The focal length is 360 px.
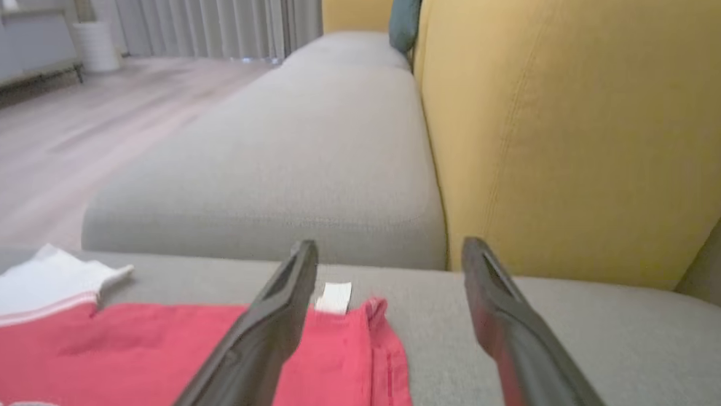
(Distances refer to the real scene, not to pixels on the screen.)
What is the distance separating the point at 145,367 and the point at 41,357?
0.271 feet

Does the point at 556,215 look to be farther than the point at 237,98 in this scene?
No

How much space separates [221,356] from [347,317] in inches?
8.92

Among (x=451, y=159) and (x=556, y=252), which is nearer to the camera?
(x=556, y=252)

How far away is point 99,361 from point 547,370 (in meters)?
0.31

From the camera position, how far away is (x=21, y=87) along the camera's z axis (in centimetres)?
261.2

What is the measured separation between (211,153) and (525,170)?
0.50m

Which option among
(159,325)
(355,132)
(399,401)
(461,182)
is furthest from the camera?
(355,132)

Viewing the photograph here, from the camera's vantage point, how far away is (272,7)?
327.1 centimetres

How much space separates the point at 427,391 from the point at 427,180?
16.59 inches

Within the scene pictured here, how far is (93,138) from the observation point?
1.72 metres

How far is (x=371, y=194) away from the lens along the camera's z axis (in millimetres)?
542

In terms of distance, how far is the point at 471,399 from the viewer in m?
0.23

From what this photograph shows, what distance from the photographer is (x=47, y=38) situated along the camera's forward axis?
237.3 cm

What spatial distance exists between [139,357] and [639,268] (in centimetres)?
53.9

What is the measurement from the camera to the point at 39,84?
104.97 inches

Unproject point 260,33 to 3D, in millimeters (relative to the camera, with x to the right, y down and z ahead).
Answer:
(-913, -1547, 3417)

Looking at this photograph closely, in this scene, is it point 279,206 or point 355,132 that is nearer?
point 279,206

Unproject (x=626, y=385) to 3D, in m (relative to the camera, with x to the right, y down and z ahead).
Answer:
(0.194, 0.133, 0.238)

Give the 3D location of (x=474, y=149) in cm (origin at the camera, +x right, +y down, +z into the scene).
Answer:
(14.0, -6.6, 43.7)

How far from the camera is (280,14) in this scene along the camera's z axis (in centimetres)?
329.1

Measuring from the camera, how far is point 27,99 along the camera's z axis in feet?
7.63

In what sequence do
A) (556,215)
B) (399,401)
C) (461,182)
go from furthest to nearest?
(461,182) → (556,215) → (399,401)
